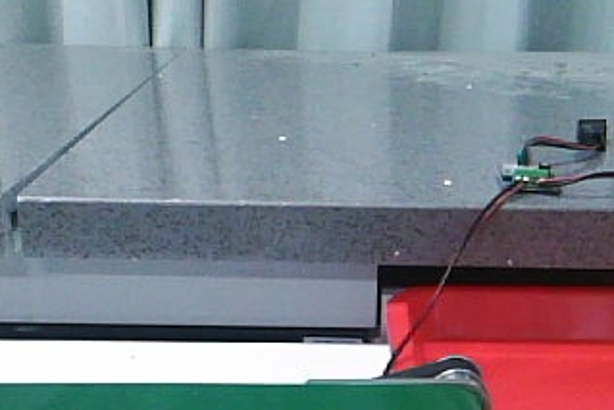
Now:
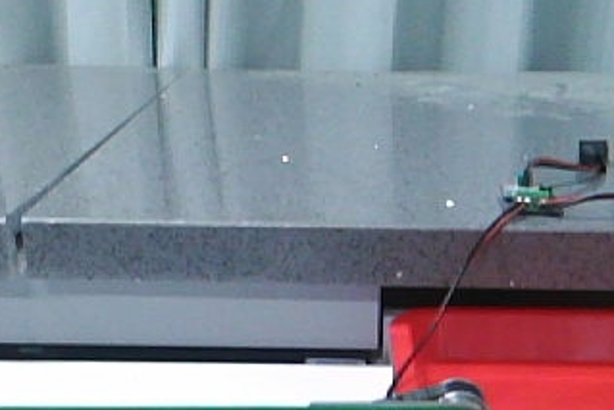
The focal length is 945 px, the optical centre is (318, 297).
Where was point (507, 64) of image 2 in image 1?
[505, 44]
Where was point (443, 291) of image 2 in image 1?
[441, 269]
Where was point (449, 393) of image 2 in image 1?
[447, 371]
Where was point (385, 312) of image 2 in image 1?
[383, 291]
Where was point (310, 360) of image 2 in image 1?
[308, 339]
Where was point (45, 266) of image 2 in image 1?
[41, 245]
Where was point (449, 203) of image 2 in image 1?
[447, 181]
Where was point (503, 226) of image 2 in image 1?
[501, 204]
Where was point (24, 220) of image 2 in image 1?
[19, 199]
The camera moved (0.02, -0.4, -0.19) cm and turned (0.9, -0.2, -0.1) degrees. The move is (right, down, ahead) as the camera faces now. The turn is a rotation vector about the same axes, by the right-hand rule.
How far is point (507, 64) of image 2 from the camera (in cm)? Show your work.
Match in image 1: (505, 44)
Lens distortion: small
Corrected for the turn = (505, 44) rotated by (-0.9, 0.2, 0.1) degrees = (508, 60)
Shift in y = 60 - 64 = -4 px, too small to triangulate
Depth ≈ 123.9 cm
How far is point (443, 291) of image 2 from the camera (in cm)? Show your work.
Match in image 1: (441, 269)
Lens distortion: small
Corrected for the turn = (441, 269) rotated by (-0.9, 0.2, 0.1) degrees = (444, 284)
Shift in y = 284 - 291 = -7 px, too small to triangulate
Depth ≈ 58.3 cm
